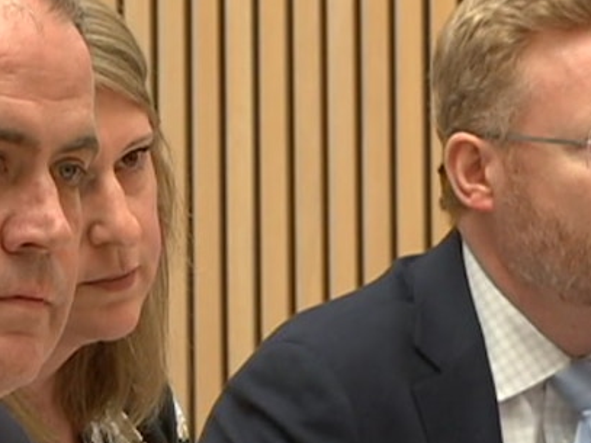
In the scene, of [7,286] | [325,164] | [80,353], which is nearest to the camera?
[7,286]

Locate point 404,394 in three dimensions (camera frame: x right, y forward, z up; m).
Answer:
(0.17, 6.84, -0.27)

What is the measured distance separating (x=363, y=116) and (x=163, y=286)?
489 centimetres

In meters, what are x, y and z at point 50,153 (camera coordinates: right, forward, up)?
(-0.23, 4.15, 0.06)

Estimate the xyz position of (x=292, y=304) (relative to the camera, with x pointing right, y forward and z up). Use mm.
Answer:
(-7, 11377, -212)

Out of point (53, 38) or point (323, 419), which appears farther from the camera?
point (323, 419)

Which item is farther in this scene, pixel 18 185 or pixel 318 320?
pixel 318 320

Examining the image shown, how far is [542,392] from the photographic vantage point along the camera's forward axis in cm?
698

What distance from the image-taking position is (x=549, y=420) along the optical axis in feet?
22.8

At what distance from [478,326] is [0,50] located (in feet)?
9.50

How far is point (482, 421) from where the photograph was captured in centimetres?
680

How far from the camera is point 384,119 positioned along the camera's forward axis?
11.2 meters

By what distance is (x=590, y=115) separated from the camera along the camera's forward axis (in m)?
6.90

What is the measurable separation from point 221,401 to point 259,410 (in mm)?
222

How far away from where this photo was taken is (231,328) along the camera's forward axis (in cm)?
1133

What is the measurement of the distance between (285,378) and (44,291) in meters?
2.75

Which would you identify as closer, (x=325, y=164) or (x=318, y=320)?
(x=318, y=320)

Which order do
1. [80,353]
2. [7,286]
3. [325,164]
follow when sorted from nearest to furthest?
[7,286] → [80,353] → [325,164]

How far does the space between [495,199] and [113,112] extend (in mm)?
1457

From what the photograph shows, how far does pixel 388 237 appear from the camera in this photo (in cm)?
1127

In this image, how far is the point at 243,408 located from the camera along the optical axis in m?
6.89

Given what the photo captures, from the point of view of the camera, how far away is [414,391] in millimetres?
6844

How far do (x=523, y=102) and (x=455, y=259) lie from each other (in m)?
0.29
